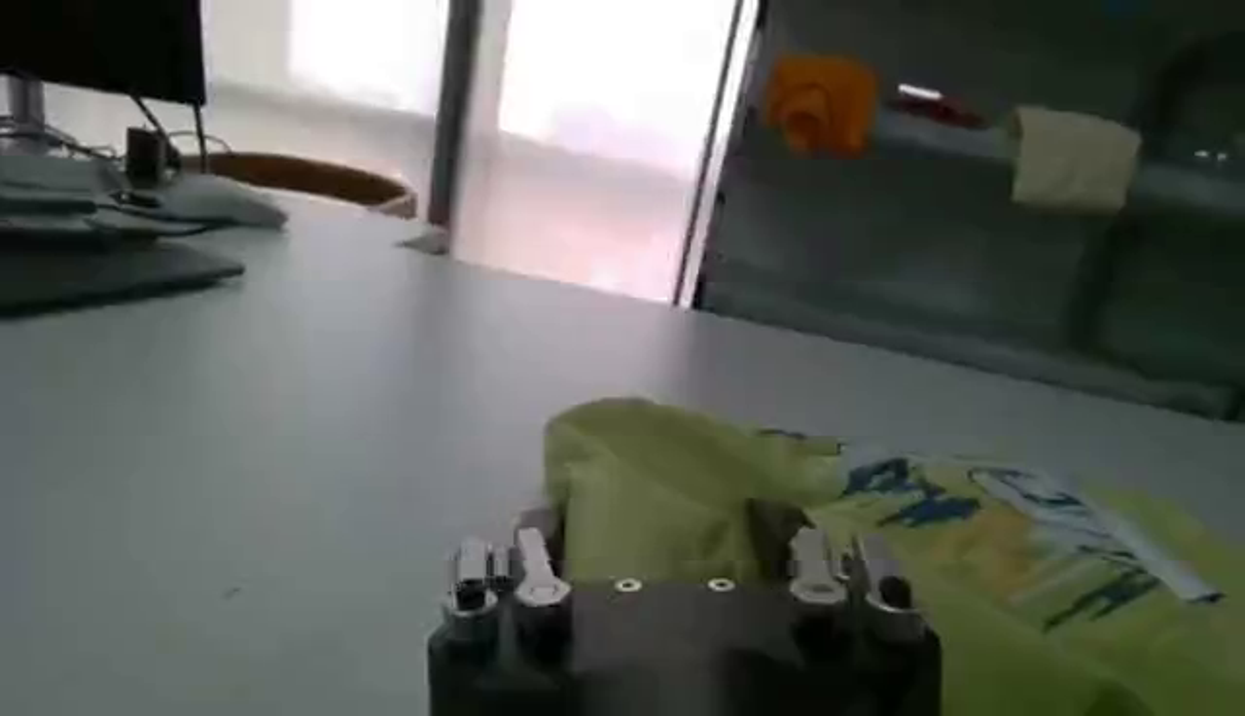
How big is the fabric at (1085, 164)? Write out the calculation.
Physical span ≈ 20.4 cm
Opposite edges: (1018, 154), (1135, 172)
Span in pixels = √((1135 − 1018)² + (172 − 154)²) = 118 px
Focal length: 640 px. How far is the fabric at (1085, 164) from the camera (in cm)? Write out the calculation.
Distance from the camera = focal length × physical span ÷ span in pixels = 640 × 20.4 ÷ 118 = 110.6 cm
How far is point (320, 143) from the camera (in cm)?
178.4
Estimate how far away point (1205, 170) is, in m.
1.236
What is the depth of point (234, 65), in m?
1.741
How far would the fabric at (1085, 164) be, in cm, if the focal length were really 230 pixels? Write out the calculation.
Distance from the camera = focal length × physical span ÷ span in pixels = 230 × 20.4 ÷ 118 = 39.8 cm
